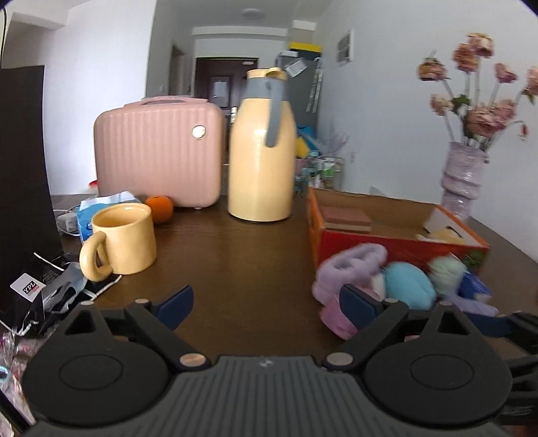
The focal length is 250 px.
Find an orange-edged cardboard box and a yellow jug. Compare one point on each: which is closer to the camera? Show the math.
Orange-edged cardboard box: pixel (396, 219), depth: about 53.7 cm
Yellow jug: pixel (264, 131), depth: about 43.3 cm
Comparison: 43.3 < 53.7
Answer: yellow jug
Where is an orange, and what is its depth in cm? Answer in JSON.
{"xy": [161, 205], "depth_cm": 45.8}
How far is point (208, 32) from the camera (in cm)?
337.5
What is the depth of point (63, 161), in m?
2.285
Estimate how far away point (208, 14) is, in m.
2.749
